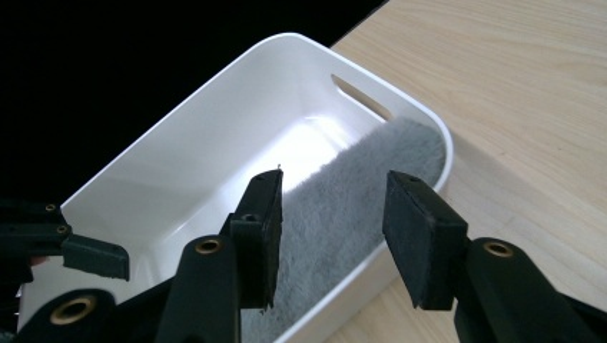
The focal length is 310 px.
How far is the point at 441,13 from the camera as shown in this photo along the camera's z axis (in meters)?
0.332

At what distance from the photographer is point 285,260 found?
176 millimetres

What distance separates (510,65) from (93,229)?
394mm

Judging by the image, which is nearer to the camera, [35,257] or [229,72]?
[35,257]

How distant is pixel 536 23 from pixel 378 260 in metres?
0.286

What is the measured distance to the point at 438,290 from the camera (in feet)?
0.246

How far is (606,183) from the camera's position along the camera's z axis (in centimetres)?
19.6

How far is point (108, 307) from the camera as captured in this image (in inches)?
2.14

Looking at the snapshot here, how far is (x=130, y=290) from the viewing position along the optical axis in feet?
0.980

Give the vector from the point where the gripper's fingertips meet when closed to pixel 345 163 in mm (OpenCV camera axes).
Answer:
(18, -14, 78)

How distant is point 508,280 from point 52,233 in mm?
229

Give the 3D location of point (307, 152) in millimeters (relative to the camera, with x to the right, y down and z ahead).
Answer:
(5, -20, 307)

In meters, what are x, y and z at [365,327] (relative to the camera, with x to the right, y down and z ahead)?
(0.043, 0.105, 0.209)

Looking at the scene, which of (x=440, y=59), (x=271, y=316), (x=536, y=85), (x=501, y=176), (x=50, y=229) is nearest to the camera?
(x=271, y=316)

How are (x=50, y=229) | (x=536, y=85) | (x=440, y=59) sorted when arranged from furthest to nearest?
(x=440, y=59), (x=536, y=85), (x=50, y=229)

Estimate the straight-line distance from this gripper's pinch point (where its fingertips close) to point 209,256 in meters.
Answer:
0.055

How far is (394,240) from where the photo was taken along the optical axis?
96mm

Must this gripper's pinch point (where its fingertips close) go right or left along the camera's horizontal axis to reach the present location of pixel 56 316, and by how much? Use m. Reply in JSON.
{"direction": "left", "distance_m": 0.050}

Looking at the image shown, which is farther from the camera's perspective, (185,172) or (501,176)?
(185,172)

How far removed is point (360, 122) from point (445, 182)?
0.136m

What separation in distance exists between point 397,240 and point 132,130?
0.842 meters

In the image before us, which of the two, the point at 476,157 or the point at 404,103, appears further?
the point at 476,157

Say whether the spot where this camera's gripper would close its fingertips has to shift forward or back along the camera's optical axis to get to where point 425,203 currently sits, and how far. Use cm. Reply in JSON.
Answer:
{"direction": "back", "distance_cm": 3.2}

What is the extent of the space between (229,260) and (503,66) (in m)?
0.301

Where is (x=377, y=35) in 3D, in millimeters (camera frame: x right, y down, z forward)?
(86, -159, 357)

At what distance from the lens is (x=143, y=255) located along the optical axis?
316mm

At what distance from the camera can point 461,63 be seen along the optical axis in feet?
0.948
